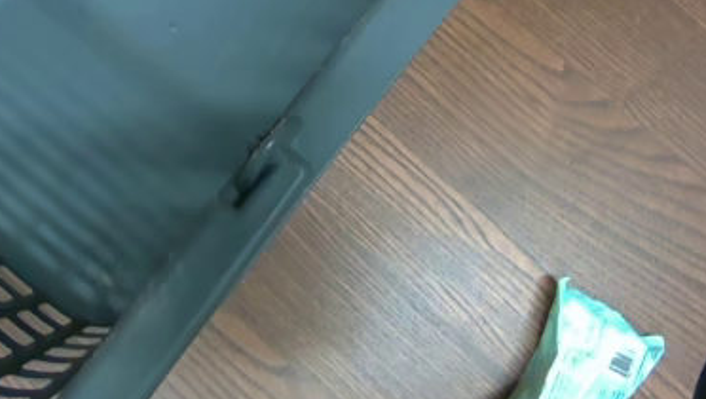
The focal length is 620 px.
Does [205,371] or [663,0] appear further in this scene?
[663,0]

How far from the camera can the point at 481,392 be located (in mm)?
417

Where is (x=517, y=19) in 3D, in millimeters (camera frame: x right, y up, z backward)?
(117, 129, -441)

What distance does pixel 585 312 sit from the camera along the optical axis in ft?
1.324

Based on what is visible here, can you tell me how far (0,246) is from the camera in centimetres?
38.0

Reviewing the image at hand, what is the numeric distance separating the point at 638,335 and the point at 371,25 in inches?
13.44

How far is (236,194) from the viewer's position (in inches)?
5.51

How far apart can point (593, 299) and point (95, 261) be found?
321mm

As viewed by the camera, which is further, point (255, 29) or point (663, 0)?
point (663, 0)

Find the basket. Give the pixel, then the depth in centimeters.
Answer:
(93, 75), 39.4 centimeters

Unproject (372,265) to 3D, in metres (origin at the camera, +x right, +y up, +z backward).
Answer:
(0.013, -0.044, -0.420)

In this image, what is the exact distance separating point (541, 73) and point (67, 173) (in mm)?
330

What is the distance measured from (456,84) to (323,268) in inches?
6.22

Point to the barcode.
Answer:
(623, 365)

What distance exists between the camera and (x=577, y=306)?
1.326 ft

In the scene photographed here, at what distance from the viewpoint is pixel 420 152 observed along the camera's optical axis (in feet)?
1.405

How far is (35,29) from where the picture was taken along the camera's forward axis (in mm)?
392

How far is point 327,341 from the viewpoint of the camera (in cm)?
41.4
